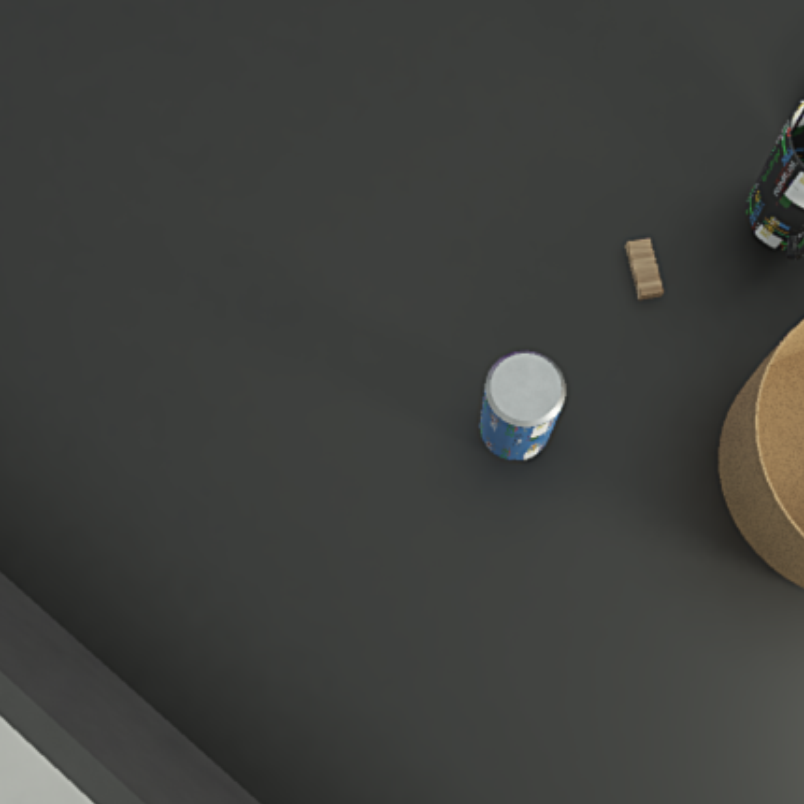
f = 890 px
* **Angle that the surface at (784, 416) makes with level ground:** 0 degrees
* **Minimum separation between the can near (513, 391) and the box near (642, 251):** 14.8 cm
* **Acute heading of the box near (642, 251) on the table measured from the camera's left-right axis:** 81 degrees
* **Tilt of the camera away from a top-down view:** 18 degrees
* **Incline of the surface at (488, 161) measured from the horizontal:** 0 degrees
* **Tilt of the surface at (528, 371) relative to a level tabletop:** 0 degrees
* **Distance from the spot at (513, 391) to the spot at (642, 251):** 25.4 cm
